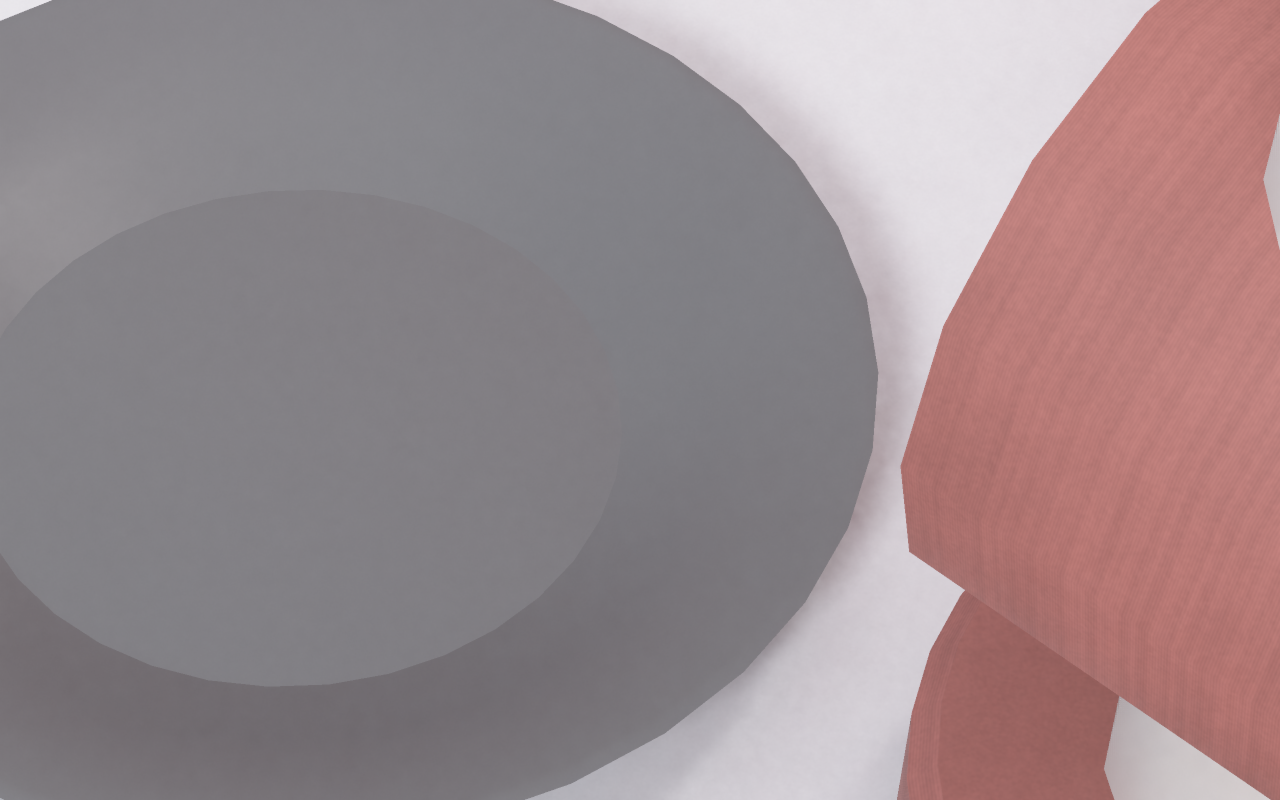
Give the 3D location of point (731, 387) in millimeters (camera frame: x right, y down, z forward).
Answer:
(15, -2, 548)

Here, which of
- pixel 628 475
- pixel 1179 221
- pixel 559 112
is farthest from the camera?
pixel 559 112

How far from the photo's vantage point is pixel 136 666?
0.515 m

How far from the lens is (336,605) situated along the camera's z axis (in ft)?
1.723

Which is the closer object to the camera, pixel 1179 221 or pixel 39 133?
pixel 1179 221

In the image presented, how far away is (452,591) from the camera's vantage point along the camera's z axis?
52.8 cm

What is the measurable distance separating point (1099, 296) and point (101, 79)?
246mm

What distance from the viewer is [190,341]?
56.0 centimetres

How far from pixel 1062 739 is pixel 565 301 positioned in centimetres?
13.5

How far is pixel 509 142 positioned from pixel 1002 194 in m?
0.088

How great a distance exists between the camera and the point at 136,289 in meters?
0.567

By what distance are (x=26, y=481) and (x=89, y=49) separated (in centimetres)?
8.8

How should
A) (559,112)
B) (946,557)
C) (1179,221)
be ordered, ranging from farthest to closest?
(559,112), (946,557), (1179,221)

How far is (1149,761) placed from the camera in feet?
1.478

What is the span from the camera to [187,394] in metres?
0.552

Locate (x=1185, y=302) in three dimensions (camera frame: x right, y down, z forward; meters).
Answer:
(0.063, -0.011, 0.387)

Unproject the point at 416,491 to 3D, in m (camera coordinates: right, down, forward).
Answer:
(-0.036, 0.015, 0.541)

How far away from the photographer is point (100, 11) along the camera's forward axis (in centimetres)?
58.8

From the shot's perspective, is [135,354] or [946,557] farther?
[135,354]

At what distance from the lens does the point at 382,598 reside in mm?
526

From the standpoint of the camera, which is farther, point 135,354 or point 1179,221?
point 135,354

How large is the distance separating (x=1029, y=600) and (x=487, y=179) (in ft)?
0.625

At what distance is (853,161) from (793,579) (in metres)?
0.115
